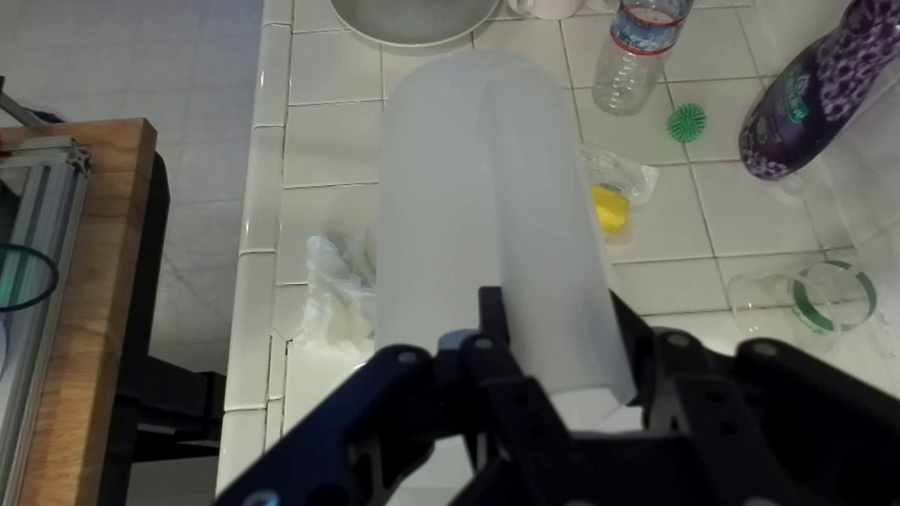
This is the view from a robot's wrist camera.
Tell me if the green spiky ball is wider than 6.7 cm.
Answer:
no
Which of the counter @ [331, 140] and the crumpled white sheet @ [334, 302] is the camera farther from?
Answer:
the counter
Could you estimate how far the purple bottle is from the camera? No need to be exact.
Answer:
about 47 cm
